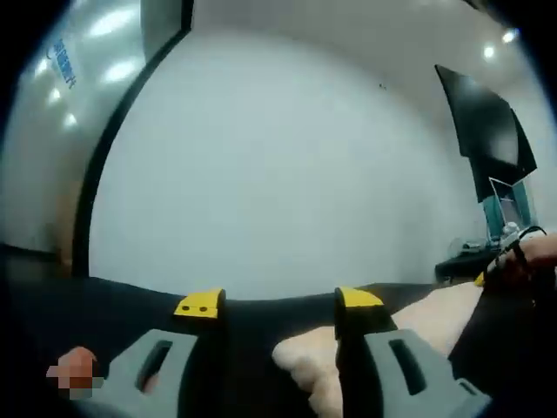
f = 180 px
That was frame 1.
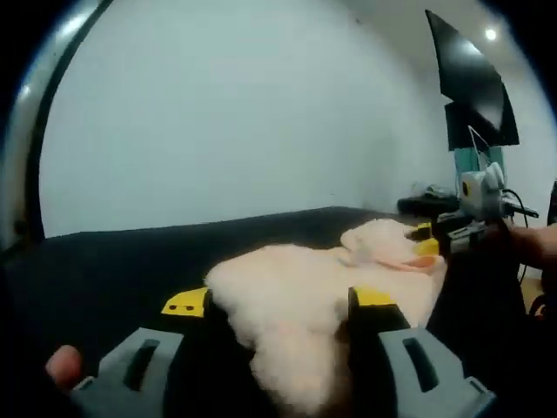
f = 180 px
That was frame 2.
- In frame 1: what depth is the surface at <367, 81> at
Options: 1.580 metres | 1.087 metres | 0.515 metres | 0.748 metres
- 1.087 metres
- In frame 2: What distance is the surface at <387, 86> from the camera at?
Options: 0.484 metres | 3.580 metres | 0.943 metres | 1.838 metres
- 0.943 metres
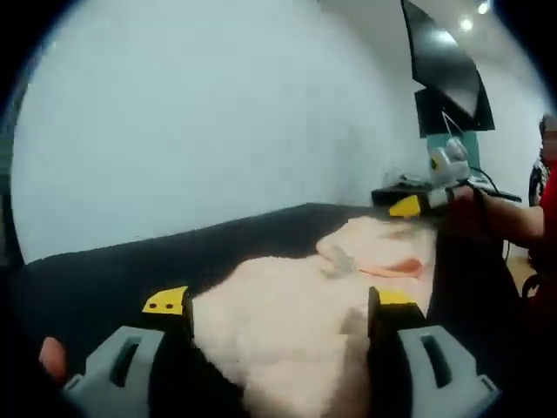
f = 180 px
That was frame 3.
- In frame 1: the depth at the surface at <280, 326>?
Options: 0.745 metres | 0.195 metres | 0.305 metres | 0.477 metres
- 0.305 metres
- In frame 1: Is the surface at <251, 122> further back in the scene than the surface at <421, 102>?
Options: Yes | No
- No
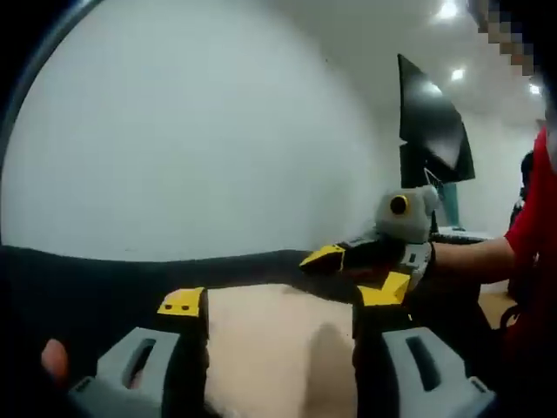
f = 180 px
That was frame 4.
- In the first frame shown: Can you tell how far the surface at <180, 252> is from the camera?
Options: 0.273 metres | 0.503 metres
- 0.503 metres
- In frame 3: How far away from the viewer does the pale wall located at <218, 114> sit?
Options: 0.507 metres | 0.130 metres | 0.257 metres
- 0.507 metres
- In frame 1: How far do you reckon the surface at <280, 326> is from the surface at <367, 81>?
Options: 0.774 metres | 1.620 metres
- 1.620 metres
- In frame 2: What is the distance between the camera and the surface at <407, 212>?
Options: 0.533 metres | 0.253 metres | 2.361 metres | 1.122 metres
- 1.122 metres
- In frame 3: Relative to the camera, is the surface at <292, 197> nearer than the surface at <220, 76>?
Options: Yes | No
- No
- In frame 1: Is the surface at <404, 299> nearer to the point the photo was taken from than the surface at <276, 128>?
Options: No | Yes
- Yes
